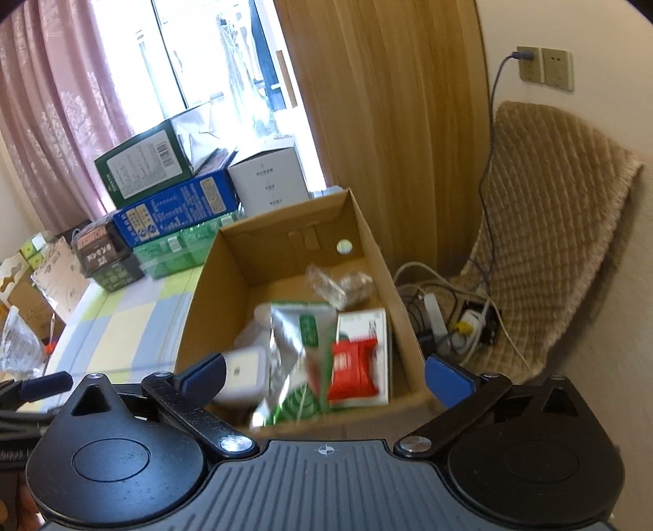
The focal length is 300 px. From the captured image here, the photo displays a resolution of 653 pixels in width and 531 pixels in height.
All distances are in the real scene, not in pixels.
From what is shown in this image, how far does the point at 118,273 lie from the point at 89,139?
3.968 feet

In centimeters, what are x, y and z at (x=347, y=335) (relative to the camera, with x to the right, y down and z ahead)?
(2.4, 5.6, 32.1)

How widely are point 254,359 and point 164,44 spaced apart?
5.761 ft

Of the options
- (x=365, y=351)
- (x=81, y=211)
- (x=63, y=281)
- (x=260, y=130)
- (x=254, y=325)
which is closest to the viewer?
(x=365, y=351)

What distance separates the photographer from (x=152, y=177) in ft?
1.60

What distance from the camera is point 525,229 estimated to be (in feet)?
1.93

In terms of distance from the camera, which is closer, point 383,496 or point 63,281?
point 383,496

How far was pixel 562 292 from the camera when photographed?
47.8 centimetres

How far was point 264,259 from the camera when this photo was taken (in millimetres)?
483

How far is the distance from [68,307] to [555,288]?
1.77 meters

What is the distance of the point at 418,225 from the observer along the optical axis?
0.86 metres

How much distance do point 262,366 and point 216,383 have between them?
0.680 ft

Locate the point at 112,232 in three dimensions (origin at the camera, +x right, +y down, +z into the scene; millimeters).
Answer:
(-484, -115, 567)

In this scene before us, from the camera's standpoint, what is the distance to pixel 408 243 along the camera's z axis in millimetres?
894

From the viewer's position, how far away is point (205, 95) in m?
1.58

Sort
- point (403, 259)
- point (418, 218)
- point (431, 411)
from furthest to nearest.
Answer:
point (403, 259) > point (418, 218) > point (431, 411)

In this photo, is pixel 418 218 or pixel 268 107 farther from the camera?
pixel 268 107

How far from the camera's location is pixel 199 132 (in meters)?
0.54

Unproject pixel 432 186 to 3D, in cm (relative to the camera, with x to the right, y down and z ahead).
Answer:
(29.8, -26.6, 78.5)

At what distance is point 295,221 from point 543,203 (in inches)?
20.01

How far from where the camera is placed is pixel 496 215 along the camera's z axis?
68.7cm

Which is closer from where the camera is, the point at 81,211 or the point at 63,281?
the point at 63,281

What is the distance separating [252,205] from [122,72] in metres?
1.37
